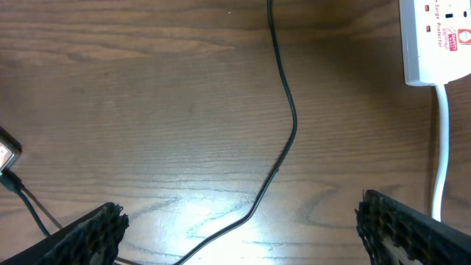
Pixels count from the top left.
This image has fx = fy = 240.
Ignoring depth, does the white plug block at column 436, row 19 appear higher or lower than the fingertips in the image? higher
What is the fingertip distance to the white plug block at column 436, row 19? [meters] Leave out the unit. 0.313
